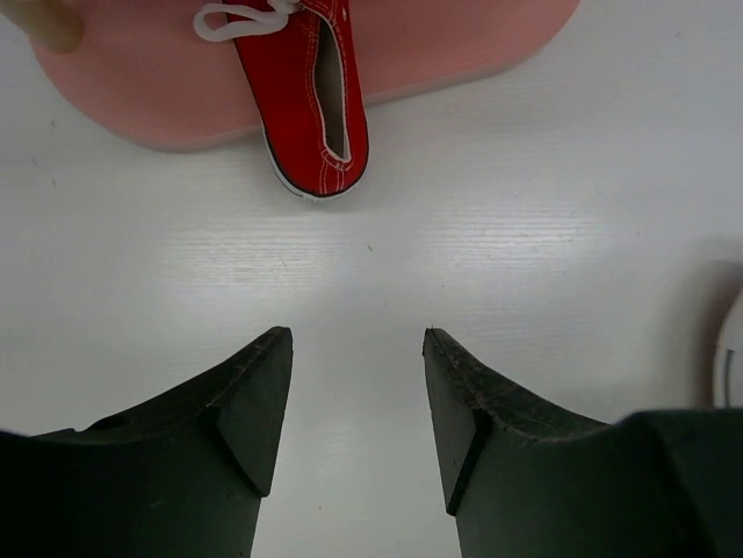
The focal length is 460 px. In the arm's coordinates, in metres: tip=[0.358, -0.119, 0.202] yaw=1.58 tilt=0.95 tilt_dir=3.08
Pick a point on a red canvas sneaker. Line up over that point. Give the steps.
Red canvas sneaker: pixel (295, 43)
Where the gripper would land: (343, 320)
Offset right in the picture ≈ -0.029 m
Offset up in the picture ≈ 0.163 m
Picture right, in the arm's axes = (cos(yaw), sin(yaw)) = (cos(1.58), sin(1.58)) = (-0.009, 1.000)
Picture up, in the arm's axes = (-sin(yaw), cos(yaw)) = (-1.000, -0.009)
Move = offset right × picture right + offset up × picture up = -0.029 × (-0.009, 1.000) + 0.163 × (-1.000, -0.009) = (-0.163, -0.030) m
New position = tip + move = (0.358, -0.119) + (-0.163, -0.030) = (0.195, -0.149) m
Length of the move = √((-0.163)² + (-0.030)²) = 0.166 m
Lined up to begin with (within 0.02 m)? 0.166 ≥ 0.02, so no
